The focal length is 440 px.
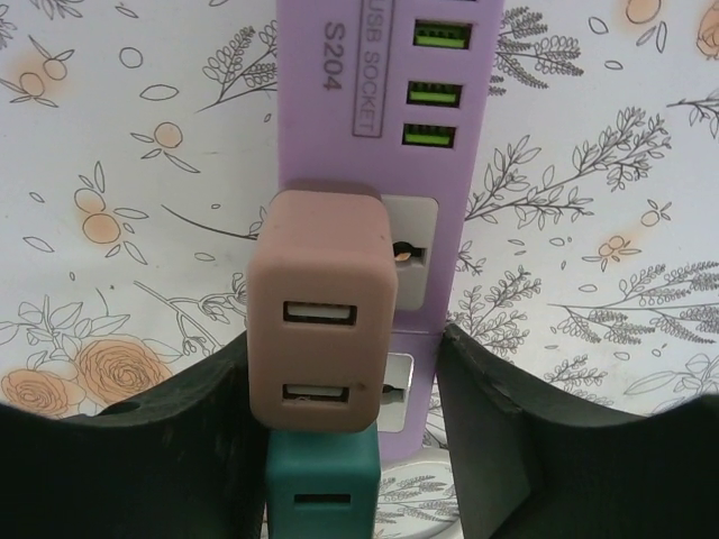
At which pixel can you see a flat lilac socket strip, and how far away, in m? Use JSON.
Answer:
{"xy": [382, 90], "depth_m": 0.098}

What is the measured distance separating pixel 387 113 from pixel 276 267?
4.8cm

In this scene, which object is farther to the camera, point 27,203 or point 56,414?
point 56,414

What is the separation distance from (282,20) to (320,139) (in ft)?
0.083

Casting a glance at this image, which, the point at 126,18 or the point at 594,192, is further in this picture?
the point at 594,192

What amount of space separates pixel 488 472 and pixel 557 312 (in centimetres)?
9.9

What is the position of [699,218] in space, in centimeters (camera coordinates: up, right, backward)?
(1.8, 11.6, -14.7)

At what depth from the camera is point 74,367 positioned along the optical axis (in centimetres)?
17.8

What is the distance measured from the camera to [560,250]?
0.153 metres

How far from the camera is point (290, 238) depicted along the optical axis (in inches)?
3.14

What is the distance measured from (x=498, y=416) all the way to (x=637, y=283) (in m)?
0.116

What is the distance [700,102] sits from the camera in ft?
0.427

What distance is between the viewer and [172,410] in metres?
0.070

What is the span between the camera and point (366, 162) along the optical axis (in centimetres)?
10.5

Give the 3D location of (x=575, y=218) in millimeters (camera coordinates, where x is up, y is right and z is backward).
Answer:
(17, 74, -147)

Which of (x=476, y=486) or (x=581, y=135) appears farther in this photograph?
(x=581, y=135)

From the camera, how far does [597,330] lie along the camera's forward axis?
0.550 feet

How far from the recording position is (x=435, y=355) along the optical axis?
0.136m
